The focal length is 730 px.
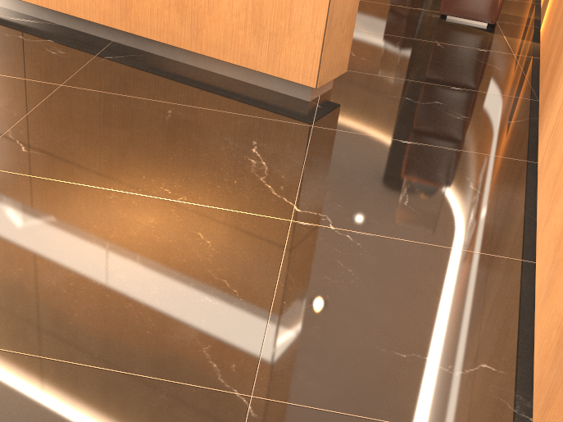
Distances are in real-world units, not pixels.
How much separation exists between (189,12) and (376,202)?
1.76m

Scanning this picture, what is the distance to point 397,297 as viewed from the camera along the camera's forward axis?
2500 millimetres

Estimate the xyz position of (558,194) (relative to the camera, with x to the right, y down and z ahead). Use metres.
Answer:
(0.96, -0.06, 2.53)

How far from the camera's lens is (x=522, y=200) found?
3289mm

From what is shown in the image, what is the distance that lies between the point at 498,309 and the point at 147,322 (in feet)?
3.93

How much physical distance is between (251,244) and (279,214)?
0.27 m

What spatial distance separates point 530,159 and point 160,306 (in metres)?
2.25

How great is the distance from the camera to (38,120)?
3.38 meters

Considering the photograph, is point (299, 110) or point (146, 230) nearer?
point (146, 230)

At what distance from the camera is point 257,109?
12.6 ft

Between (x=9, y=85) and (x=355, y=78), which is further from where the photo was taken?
(x=355, y=78)

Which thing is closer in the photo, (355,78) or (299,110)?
(299,110)

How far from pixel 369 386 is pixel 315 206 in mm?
1055

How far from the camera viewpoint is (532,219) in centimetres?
314

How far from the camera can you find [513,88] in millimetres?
4698

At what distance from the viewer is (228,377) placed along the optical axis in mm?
2046

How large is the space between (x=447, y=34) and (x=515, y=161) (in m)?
2.31

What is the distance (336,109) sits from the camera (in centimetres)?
399

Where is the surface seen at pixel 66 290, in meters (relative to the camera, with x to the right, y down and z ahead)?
(-0.68, 0.25, 2.30)

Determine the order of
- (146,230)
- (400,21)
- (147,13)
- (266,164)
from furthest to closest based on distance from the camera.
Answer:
(400,21) > (147,13) > (266,164) > (146,230)

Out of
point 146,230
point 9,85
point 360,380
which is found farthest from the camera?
point 9,85

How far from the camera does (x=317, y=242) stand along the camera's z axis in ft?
9.00

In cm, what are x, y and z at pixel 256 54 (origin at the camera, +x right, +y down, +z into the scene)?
(-14, -86, 402)
